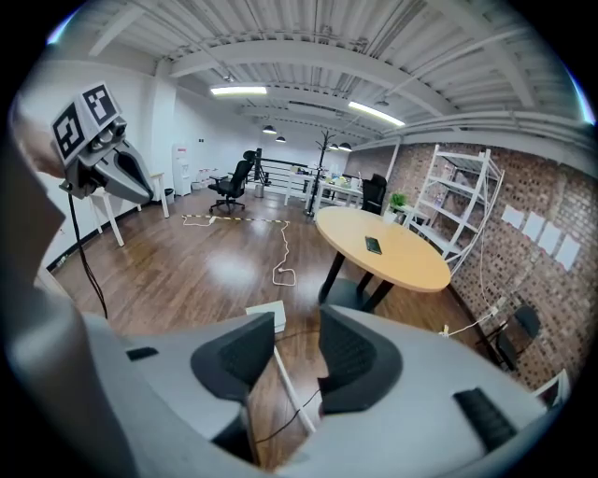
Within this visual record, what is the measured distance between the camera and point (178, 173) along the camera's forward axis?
246.5 centimetres

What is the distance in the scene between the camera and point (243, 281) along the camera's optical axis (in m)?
1.220

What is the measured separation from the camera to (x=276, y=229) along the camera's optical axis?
2.180 m

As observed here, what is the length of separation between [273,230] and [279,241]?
1.063 feet

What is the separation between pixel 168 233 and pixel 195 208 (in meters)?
0.932

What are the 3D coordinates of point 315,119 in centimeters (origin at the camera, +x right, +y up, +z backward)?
(63.8, 436.5, -425.6)

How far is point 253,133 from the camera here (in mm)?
5550

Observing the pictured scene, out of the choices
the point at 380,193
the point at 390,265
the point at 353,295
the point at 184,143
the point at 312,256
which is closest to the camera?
the point at 390,265

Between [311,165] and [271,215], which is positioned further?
[311,165]

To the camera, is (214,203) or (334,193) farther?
(334,193)

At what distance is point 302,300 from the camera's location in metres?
1.175

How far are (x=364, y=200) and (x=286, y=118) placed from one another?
4783mm

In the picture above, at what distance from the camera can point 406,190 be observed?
301.9 centimetres

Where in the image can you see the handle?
[288, 387]

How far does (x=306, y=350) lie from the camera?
0.808m

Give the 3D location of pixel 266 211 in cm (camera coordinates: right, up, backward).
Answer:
(-62.8, 50.5, -273.2)

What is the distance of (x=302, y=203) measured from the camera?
3594 millimetres

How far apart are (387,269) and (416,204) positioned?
238.2 centimetres
